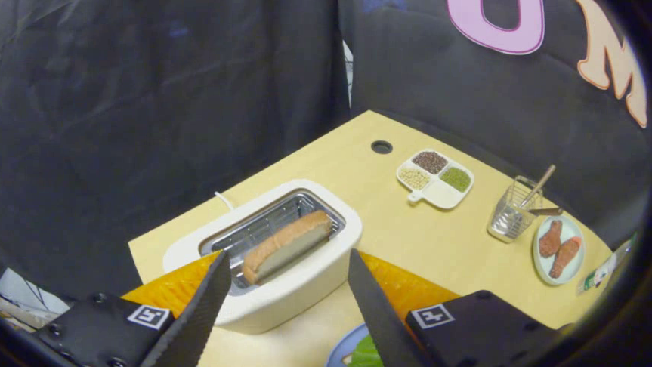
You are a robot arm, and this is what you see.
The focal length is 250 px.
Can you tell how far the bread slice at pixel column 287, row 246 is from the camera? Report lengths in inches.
7.4 inches
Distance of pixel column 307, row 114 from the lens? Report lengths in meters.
0.794 meters
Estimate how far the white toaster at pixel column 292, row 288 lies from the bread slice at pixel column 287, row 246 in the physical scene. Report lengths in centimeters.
5.1 centimeters
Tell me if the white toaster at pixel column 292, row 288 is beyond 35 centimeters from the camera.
nope
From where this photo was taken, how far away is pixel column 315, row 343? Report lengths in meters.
0.285 meters
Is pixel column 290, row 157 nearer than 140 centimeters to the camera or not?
yep
